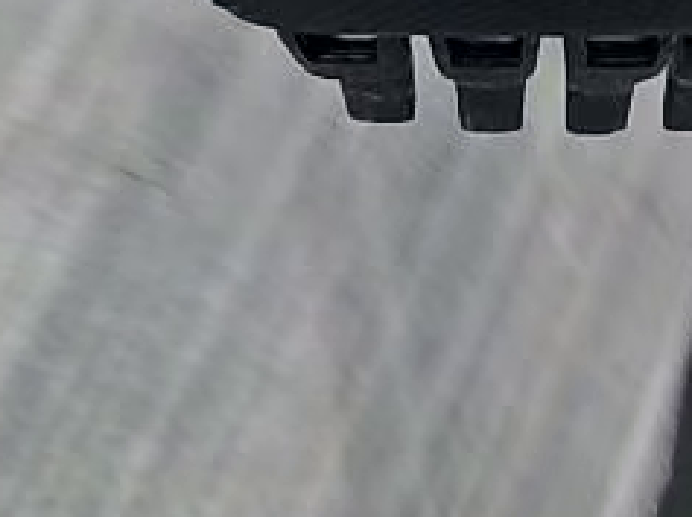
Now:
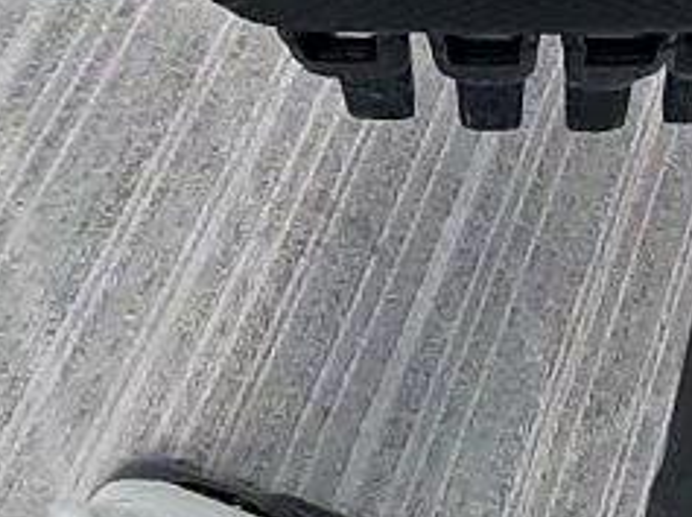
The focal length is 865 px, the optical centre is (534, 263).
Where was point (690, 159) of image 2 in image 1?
out of view
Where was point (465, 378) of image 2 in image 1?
out of view
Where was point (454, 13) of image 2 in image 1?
on the gripper
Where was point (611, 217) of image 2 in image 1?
out of view
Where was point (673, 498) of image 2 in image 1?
on the gripper
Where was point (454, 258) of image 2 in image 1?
out of view
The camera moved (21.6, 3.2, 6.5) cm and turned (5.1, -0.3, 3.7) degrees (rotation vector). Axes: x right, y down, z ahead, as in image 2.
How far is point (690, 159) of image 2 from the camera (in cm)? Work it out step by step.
Same point in image 1: out of view, so can't triangulate
Depth: about 69.3 cm
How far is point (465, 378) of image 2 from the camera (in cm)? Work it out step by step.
Same point in image 1: out of view, so can't triangulate
Depth: about 60.9 cm
